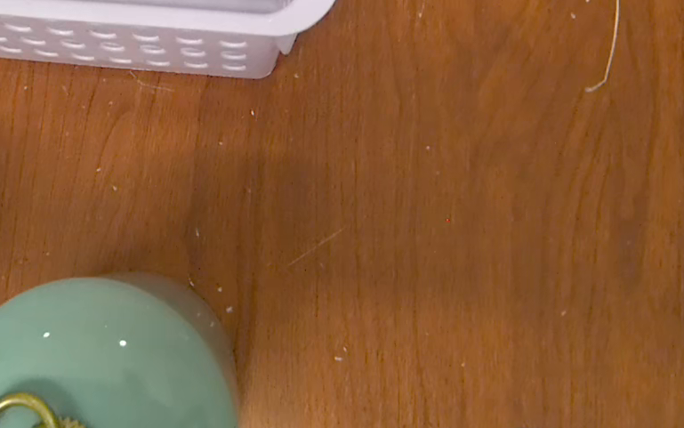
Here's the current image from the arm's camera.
So how far away from us is the spot at (360, 61) in this picture? In millimeters, please. A rough figure will do. Answer: Roughly 248 millimetres.
Checking: how far is the spot at (502, 277) from my camera right now? In millimeters, please. A rough figure will do. Answer: Roughly 252 millimetres.
What distance is the spot at (473, 409) from the camera at? In millimeters, please. A rough figure will do. Answer: Roughly 247 millimetres.
Please compute the straight-line distance between the spot at (360, 61) and the spot at (473, 409). In millimeters, please. A rough figure will do. Answer: Roughly 131 millimetres.
What is the direct line distance between the spot at (103, 149) and the spot at (502, 277)? In millimeters, please. A rough figure will do. Answer: Roughly 164 millimetres.
